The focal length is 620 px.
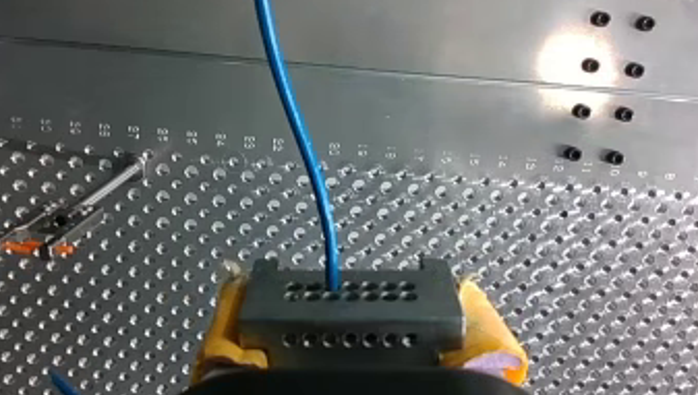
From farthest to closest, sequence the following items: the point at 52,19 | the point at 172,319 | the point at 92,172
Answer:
the point at 172,319, the point at 92,172, the point at 52,19

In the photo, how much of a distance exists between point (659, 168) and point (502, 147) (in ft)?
0.374

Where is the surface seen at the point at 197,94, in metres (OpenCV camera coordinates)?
(-0.103, -0.071, 0.428)

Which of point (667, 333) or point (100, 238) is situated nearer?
point (100, 238)

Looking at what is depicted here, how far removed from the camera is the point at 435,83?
16.87 inches

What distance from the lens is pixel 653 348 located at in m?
0.490

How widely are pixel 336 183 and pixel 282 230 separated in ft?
0.175

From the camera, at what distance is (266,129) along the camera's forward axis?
1.428 feet

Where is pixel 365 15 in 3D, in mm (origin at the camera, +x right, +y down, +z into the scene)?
(11, -120, 415)

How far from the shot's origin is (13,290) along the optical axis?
0.464 meters

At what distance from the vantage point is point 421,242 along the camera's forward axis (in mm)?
461

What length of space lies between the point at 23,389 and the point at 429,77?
15.66 inches

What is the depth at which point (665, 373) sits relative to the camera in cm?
49.7

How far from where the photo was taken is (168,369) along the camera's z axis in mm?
486

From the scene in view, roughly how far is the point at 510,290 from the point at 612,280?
0.250 feet

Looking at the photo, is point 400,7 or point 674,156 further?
point 674,156

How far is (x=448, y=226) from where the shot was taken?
45.8 centimetres

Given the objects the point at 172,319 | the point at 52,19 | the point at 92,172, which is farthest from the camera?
the point at 172,319

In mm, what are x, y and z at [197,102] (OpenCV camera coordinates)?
(-104, -65, 429)

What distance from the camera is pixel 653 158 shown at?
447 millimetres

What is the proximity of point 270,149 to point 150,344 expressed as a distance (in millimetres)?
182

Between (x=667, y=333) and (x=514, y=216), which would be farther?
(x=667, y=333)

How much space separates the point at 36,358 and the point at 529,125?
414mm
